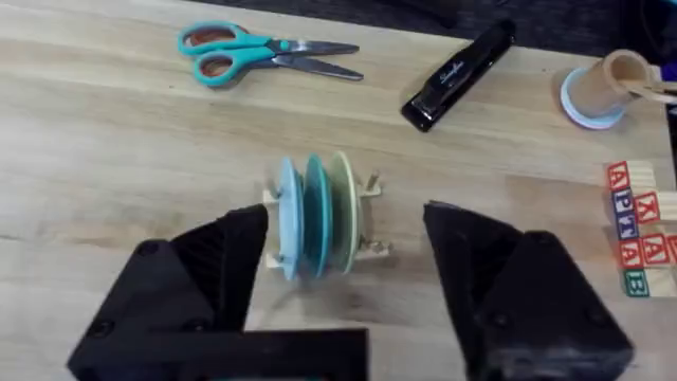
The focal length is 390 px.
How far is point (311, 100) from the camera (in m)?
0.463
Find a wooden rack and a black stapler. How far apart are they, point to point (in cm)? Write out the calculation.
Wooden rack: pixel (372, 189), depth ≈ 42.9 cm
Black stapler: pixel (459, 73), depth ≈ 41.8 cm
Offset in the image plane ≈ 15.7 cm
Depth offset = 42.9 - 41.8 = 1.1 cm
Distance = √(offset in the image plane² + depth offset²) = √(15.7² + 1.1²) = 15.7 cm
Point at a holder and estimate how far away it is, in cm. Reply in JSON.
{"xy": [598, 90], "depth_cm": 43.4}
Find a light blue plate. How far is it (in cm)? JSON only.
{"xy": [288, 216], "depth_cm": 31.1}
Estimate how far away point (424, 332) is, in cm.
39.9
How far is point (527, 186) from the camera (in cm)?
45.2
